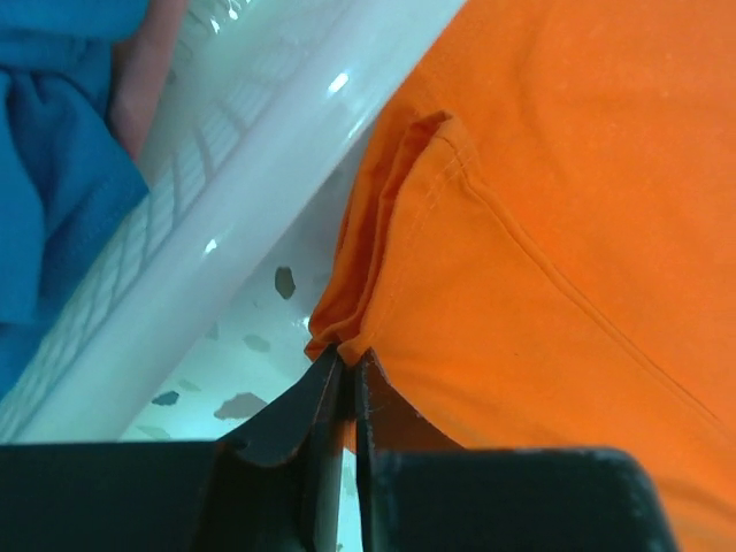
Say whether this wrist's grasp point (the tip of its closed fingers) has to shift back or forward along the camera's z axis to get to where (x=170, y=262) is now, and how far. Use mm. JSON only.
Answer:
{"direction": "back", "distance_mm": 62}

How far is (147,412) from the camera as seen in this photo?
7.49 inches

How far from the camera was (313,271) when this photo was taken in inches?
7.35

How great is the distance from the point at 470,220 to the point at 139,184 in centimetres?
12.3

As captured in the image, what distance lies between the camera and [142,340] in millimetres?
89

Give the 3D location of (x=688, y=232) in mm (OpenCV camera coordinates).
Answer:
(148, -22, 210)

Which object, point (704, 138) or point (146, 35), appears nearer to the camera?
point (146, 35)

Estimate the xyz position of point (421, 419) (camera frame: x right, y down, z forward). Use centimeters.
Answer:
(0.9, 2.7, 8.6)

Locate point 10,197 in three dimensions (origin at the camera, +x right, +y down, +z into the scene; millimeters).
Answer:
(-78, -18, 95)

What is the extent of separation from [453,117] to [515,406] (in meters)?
0.136

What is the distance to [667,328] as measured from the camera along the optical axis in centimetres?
22.4

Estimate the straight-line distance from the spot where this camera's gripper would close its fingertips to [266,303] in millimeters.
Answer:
56

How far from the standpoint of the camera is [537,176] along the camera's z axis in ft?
0.619

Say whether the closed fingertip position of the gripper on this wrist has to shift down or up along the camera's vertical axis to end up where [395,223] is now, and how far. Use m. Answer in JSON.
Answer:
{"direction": "up", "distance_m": 0.045}

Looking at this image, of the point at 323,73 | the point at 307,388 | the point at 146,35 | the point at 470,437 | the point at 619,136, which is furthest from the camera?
the point at 470,437

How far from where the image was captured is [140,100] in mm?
130

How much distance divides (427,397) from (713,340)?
6.21 inches

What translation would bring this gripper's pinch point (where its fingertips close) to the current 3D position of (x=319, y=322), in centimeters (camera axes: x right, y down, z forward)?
(-1.3, -0.9, 1.7)

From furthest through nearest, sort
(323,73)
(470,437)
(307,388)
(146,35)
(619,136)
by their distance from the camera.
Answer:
(470,437) → (619,136) → (146,35) → (307,388) → (323,73)

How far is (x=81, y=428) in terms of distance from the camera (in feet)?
0.298

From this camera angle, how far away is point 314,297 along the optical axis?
19.0 centimetres

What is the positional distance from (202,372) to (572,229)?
0.172 m

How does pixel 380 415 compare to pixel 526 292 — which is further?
pixel 526 292

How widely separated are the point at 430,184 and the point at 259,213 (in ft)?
0.332

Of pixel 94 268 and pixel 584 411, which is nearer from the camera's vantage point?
pixel 94 268

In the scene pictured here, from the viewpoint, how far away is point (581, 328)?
0.213 m

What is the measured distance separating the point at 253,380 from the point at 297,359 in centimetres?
2.1
